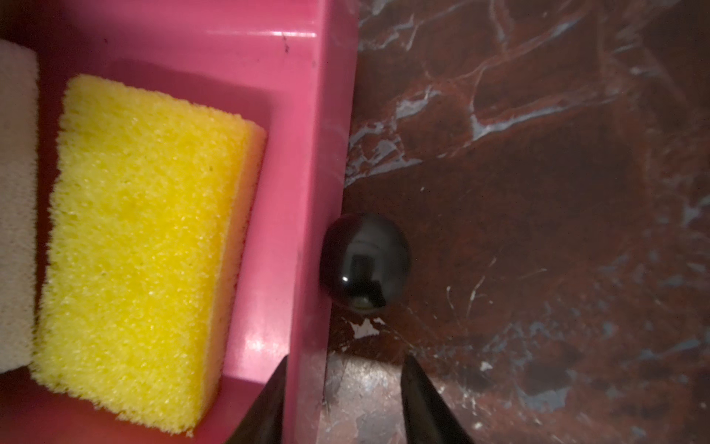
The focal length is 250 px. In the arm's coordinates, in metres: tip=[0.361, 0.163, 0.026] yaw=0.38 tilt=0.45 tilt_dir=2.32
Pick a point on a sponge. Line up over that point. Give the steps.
Sponge: at (151, 198)
Going straight down, the gripper lands at: (355, 342)
Error right in the picture ~ -0.084 m
Error up in the picture ~ 0.059 m
Picture right, in the arm's axes = (cos(yaw), sin(yaw)) = (cos(0.38), sin(0.38)) = (0.929, 0.371)
Picture up, in the arm's axes = (-sin(yaw), cos(yaw)) = (-0.371, 0.929)
Move = error right * picture right + error up * picture up = -0.084 * (0.929, 0.371) + 0.059 * (-0.371, 0.929) = (-0.100, 0.024) m
Goal = tip + move = (0.361, 0.163) + (-0.100, 0.024) = (0.261, 0.187) m
Length of the move = sqrt((-0.100)**2 + 0.024**2) = 0.103 m
Lined up before the move (within 0.02 m)? 0.103 >= 0.02, so no
